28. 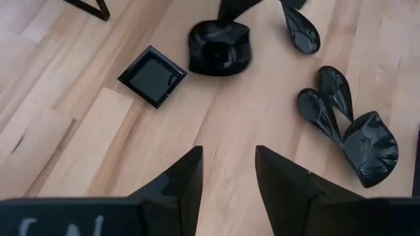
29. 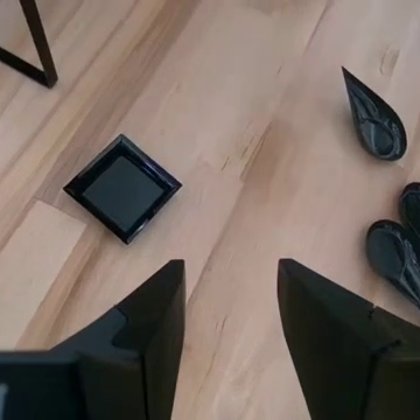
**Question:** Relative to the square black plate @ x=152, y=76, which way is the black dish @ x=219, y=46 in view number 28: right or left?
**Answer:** Right.

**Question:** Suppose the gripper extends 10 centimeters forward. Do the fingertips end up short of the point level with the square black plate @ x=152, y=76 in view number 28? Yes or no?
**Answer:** Yes.

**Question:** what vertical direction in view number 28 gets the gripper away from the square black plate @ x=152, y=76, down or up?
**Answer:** Down.

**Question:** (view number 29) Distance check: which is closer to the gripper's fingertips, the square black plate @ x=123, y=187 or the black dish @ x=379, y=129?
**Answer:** The square black plate.

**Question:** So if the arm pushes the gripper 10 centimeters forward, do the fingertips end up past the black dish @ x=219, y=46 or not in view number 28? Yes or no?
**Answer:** No.

